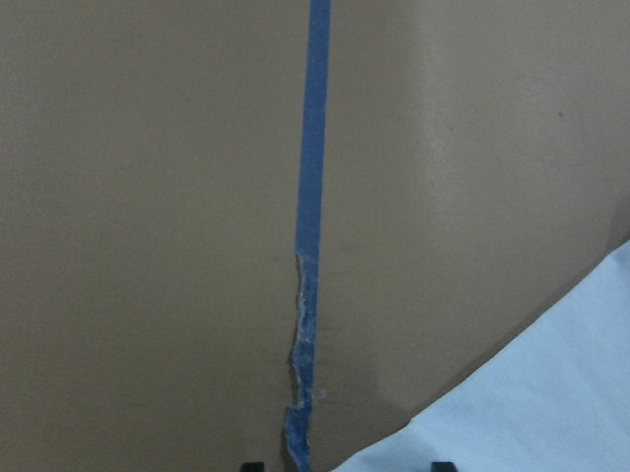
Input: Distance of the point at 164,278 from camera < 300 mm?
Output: yep
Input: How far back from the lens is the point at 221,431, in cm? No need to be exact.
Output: The depth is 16 cm.
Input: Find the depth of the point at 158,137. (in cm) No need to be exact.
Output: Around 19 cm.
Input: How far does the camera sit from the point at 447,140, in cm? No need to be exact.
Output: I'd say 21 cm.
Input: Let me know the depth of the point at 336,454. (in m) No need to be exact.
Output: It's 0.16 m away.
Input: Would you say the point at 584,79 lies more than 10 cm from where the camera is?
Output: yep
